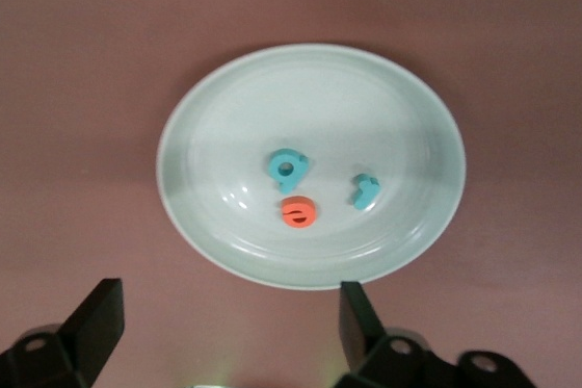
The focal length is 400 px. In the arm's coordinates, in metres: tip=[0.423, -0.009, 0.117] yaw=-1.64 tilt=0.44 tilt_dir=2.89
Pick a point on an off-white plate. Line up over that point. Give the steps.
Off-white plate: at (340, 105)
Going straight down, the gripper lands at: (258, 136)
Gap right in the picture: about 0.051 m
Gap up in the picture: about 0.025 m
Picture right, in the arm's axes = (cos(yaw), sin(yaw)) = (cos(-1.64), sin(-1.64)) = (-0.069, -0.998)
Picture up, in the arm's axes = (-sin(yaw), cos(yaw)) = (0.998, -0.069)
Move = gap right * picture right + gap up * picture up = 0.051 * (-0.069, -0.998) + 0.025 * (0.998, -0.069) = (0.021, -0.053) m
New position = tip + move = (0.423, -0.009) + (0.021, -0.053) = (0.444, -0.062) m
Length of the move = sqrt(0.021^2 + (-0.053)^2) = 0.057 m
Lined up before moving (within 0.02 m)? 0.057 >= 0.02, so no
